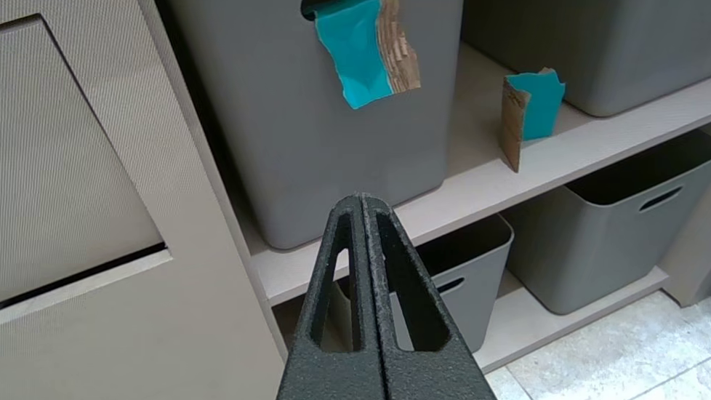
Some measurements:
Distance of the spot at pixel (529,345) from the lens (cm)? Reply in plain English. The camera is separated from the spot at pixel (529,345) by 87.7 cm.
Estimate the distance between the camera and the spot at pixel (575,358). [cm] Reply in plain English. The spot at pixel (575,358) has a depth from the camera of 88.5 cm.
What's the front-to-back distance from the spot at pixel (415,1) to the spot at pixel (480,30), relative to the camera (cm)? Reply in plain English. The front-to-back separation from the spot at pixel (415,1) back to the spot at pixel (480,30) is 40.3 cm.
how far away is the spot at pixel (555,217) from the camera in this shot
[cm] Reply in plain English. The spot at pixel (555,217) has a depth from the camera of 78.0 cm.
